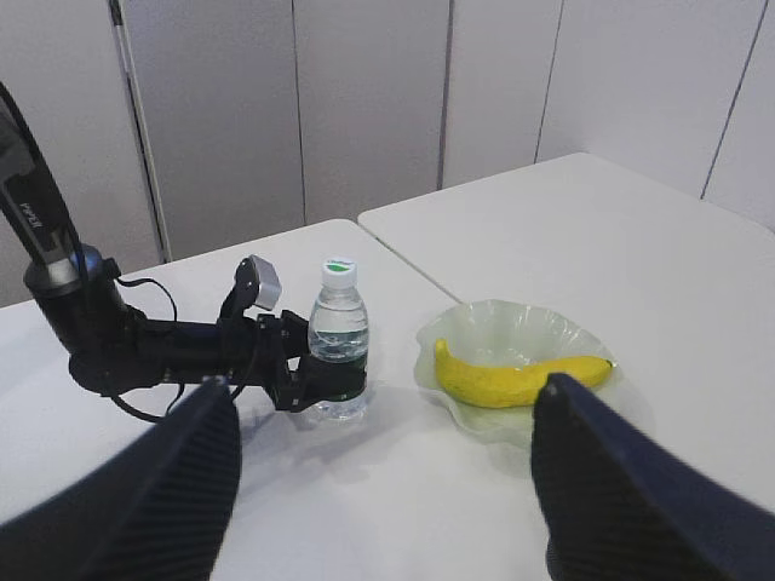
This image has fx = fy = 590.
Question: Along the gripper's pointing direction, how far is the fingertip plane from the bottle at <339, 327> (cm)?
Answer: Something like 39.3 cm.

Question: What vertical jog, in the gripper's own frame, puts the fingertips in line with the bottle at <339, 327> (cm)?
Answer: Move 21.3 cm down.

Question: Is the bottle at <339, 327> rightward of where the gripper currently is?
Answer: no

